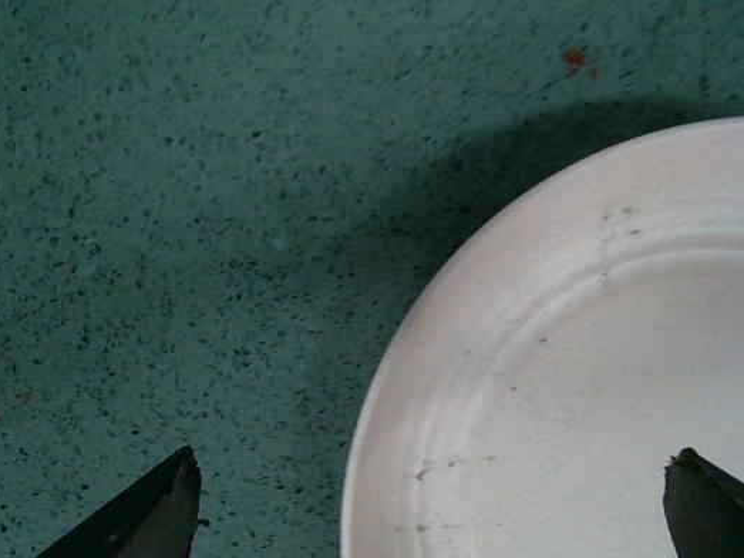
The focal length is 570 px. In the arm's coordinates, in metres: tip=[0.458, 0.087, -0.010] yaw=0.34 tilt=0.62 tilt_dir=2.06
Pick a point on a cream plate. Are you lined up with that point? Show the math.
Cream plate: at (638, 313)
Spot straight below the gripper: (429, 440)
Gap right in the picture ≈ 0.066 m
Gap up in the picture ≈ 0.042 m
Picture right, in the arm's axes = (cos(yaw), sin(yaw)) = (cos(0.34), sin(0.34)) = (0.943, 0.333)
Picture up, in the arm's axes = (-sin(yaw), cos(yaw)) = (-0.333, 0.943)
Move = gap right × picture right + gap up × picture up = 0.066 × (0.943, 0.333) + 0.042 × (-0.333, 0.943) = (0.048, 0.062) m
Target = tip + move = (0.458, 0.087) + (0.048, 0.062) = (0.506, 0.149) m
Length of the move = √(0.048² + 0.062²) = 0.078 m
Lined up (within 0.02 m)? 0.078 ≥ 0.02, so no
